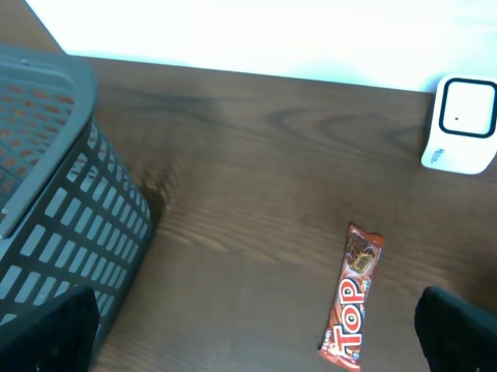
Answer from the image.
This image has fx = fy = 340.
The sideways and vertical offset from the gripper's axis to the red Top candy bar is 109 millimetres right and 279 millimetres down.
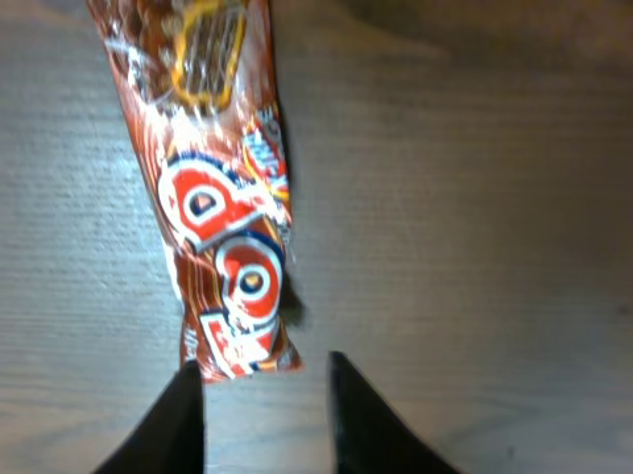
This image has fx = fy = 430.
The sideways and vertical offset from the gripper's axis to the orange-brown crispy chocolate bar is 18 millimetres left and 70 millimetres up.
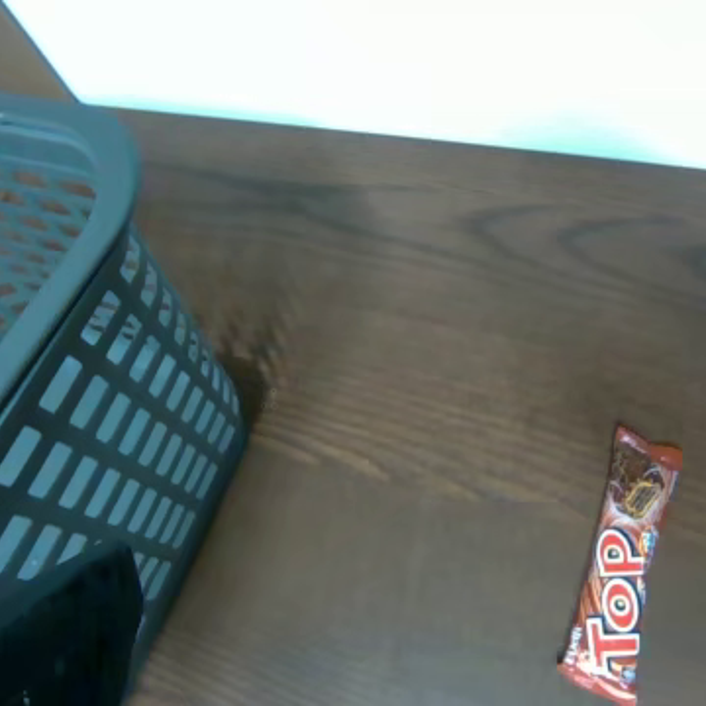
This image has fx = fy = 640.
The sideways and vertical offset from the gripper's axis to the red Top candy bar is 109 millimetres right and 279 millimetres down.
